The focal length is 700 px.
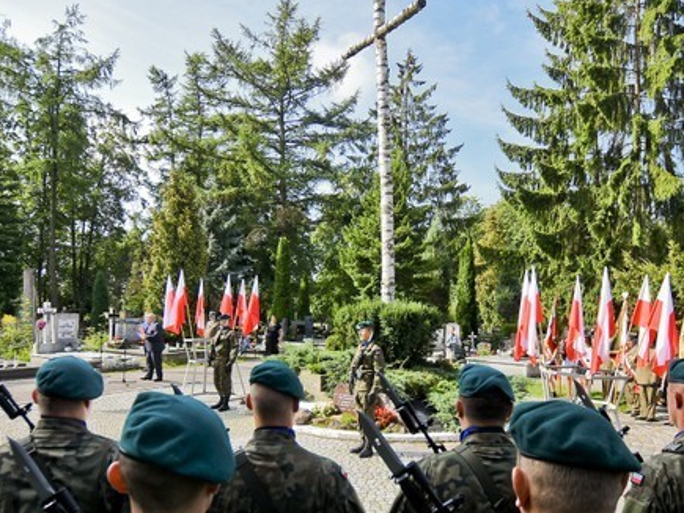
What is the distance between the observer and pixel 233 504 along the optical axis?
3.05m

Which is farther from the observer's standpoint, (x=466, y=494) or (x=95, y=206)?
(x=95, y=206)

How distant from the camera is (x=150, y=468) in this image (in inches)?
68.9

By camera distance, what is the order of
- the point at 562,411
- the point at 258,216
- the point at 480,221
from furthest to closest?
the point at 480,221 > the point at 258,216 > the point at 562,411

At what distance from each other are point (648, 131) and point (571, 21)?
17.8ft

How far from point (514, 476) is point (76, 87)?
49.0m

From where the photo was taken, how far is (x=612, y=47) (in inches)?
1054

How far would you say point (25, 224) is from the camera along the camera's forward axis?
153 feet

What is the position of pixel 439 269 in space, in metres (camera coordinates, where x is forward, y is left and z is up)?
(46.78, -6.59, -0.95)

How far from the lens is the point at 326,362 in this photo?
50.9ft

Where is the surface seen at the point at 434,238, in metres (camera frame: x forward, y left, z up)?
(47.33, -6.33, 1.17)

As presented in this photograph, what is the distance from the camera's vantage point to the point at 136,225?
52564mm

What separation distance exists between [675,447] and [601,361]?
415 inches

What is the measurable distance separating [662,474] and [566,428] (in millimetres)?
1701

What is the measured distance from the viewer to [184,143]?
1858 inches

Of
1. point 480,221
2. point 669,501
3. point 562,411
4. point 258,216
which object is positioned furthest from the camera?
point 480,221

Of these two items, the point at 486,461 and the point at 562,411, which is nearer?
the point at 562,411

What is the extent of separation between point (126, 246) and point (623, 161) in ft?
126

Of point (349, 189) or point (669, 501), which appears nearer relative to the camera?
point (669, 501)

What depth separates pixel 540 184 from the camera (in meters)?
29.4

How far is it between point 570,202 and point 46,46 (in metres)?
34.3

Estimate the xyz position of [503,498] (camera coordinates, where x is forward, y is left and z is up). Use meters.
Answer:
(3.17, -0.77, -1.14)

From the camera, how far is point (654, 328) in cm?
1359
